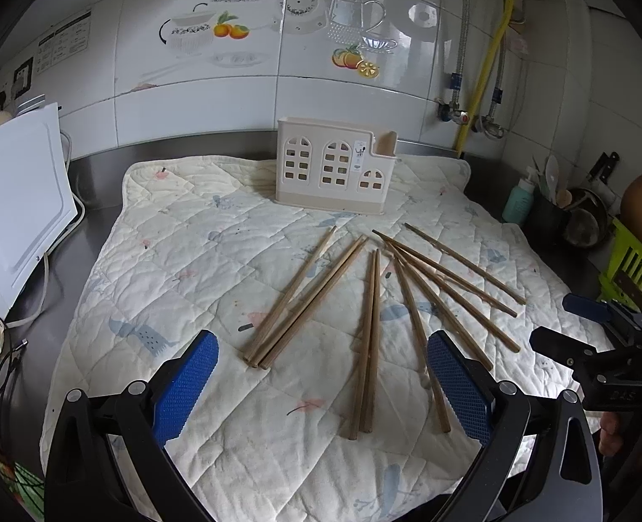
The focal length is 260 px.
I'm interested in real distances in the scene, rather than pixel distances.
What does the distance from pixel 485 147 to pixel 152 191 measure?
81.5 cm

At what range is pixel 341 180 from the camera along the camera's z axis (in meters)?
0.402

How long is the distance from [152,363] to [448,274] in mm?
350

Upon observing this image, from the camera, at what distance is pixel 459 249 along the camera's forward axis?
1.241ft

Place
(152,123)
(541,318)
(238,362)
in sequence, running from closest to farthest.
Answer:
(238,362), (541,318), (152,123)

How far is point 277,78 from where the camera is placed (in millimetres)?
385

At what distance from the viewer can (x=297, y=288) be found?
276 millimetres

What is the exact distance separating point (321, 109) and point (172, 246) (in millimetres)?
366

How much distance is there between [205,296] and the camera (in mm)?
249

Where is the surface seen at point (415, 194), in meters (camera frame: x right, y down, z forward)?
(0.213, -0.150, 0.545)

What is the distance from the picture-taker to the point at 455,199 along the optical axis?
0.564m

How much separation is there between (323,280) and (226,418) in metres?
0.175

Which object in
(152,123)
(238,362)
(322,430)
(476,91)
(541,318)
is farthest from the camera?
(476,91)

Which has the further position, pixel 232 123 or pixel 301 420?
pixel 232 123

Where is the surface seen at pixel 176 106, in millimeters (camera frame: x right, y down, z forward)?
(-268, -285, 364)

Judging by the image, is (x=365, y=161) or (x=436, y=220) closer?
(x=365, y=161)

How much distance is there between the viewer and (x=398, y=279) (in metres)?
0.305

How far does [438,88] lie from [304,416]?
0.647m

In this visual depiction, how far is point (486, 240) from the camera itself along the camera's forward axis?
0.411 metres

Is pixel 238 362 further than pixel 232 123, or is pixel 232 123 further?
pixel 232 123

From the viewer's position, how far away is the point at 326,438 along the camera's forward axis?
0.510ft

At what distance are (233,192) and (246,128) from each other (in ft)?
0.417

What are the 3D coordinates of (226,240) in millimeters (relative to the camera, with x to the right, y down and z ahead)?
(-127, -27, 332)
